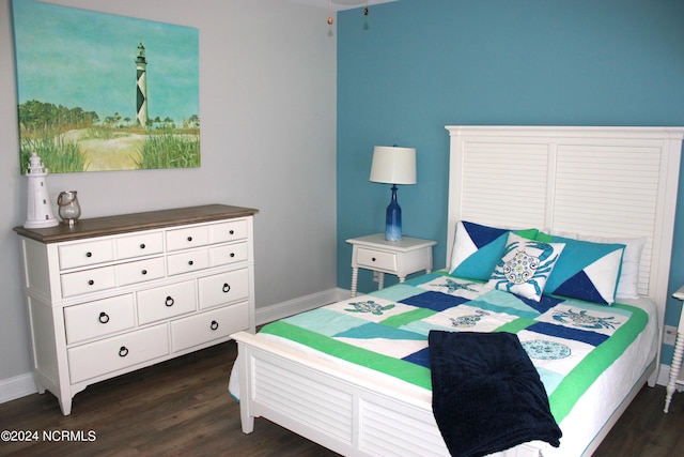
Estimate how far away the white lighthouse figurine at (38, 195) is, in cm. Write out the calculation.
Endpoints: (36, 151), (33, 228)
Real span ≈ 40.0 cm
Span in the image = √((36 - 33)² + (228 - 151)²) = 77 px
Focal length ≈ 590 px
Depth = focal length × real span / span in the image = 590 × 40.0 / 77 = 306.5 cm
